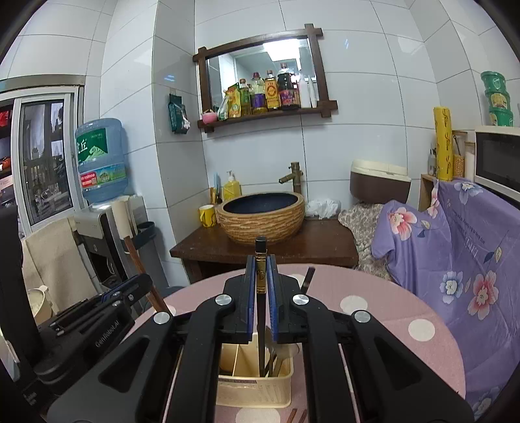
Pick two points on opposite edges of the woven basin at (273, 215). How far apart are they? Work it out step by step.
Actual size ≈ 35.0 cm
Edges: (217, 220), (303, 216)
Size in the image = √((303 - 217)² + (220 - 216)²) = 86 px
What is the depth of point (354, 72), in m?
0.787
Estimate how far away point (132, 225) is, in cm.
70.4
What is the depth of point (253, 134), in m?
1.040
